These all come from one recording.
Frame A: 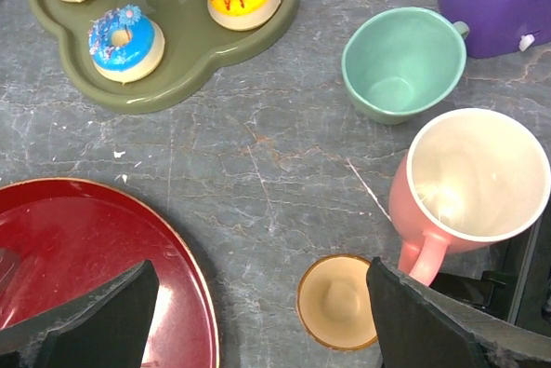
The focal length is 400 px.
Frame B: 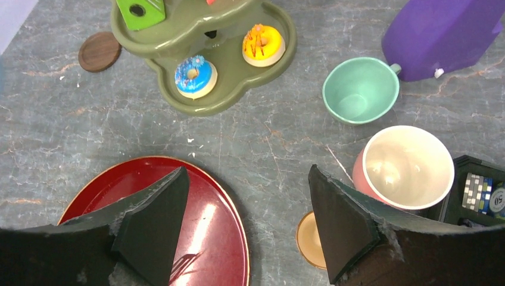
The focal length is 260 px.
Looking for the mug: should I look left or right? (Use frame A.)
right
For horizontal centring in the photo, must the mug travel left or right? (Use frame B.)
left
